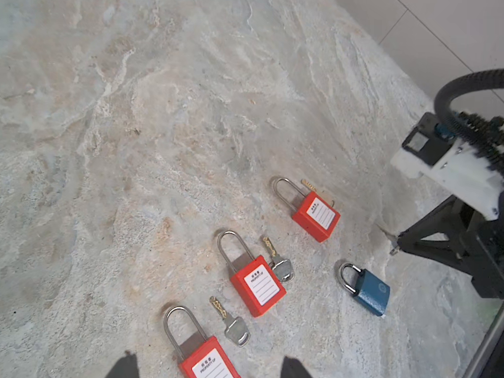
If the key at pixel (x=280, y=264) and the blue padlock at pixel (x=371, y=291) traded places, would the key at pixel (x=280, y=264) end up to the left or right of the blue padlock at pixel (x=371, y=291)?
right
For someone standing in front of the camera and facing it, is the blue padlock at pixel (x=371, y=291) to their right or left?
left
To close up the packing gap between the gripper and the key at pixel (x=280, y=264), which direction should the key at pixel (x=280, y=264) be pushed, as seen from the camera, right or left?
left
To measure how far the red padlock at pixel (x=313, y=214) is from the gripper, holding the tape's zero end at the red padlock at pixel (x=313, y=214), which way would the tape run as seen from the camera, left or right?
left
